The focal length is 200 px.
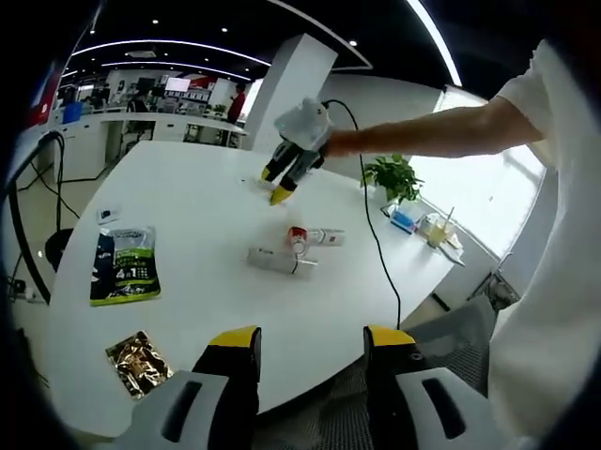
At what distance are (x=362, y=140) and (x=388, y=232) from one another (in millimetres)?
527

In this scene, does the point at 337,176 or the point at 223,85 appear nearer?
the point at 337,176

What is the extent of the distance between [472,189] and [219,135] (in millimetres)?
5190

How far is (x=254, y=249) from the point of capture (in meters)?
0.313

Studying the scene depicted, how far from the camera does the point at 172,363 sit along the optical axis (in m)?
0.135

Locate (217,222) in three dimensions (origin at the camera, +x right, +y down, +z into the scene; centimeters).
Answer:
(-18.8, -3.0, 37.5)

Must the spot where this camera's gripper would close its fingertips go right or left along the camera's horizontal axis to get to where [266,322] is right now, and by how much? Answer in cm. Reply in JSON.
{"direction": "left", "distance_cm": 5.4}

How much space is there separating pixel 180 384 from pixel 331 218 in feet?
2.031

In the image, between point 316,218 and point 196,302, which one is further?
point 316,218

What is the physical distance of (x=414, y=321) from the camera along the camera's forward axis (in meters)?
1.529

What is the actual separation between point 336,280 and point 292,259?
0.102 metres

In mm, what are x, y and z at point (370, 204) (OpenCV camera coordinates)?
(350, -188, 1098)

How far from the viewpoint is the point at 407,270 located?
54.0cm

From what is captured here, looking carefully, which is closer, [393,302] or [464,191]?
[393,302]

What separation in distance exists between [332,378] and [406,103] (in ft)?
10.454

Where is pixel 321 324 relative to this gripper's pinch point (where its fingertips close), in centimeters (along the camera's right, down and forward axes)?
(2.0, 7.7, 14.5)

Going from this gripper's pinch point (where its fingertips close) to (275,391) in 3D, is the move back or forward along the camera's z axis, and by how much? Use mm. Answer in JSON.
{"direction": "forward", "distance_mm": 37}

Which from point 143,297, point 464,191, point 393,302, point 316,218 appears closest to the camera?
point 143,297

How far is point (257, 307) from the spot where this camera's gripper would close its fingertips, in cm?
15.2

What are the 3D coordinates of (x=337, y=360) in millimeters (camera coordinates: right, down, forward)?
(37, 161, 223)

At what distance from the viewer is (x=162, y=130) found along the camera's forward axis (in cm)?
149.6

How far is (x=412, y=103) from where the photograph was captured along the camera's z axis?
207.6 centimetres

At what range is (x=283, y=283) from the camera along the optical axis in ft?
1.026

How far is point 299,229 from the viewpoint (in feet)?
1.351

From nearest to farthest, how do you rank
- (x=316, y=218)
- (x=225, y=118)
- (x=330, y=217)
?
1. (x=316, y=218)
2. (x=330, y=217)
3. (x=225, y=118)

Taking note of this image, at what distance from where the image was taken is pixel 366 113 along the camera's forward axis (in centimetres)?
262.7

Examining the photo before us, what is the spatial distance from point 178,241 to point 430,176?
2649mm
